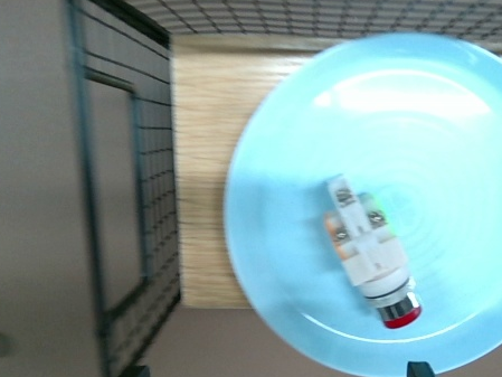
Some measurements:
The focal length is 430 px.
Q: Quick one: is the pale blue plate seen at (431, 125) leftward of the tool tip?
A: no
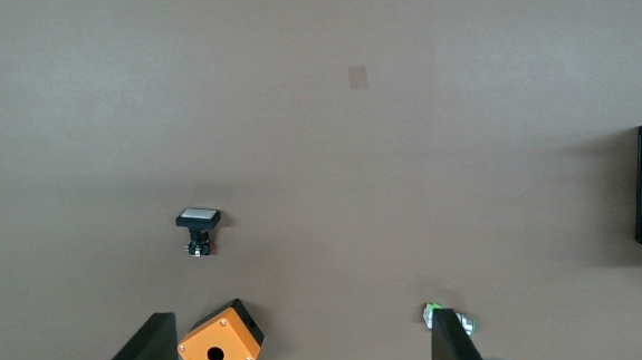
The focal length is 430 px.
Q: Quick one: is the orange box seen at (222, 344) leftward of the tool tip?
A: yes
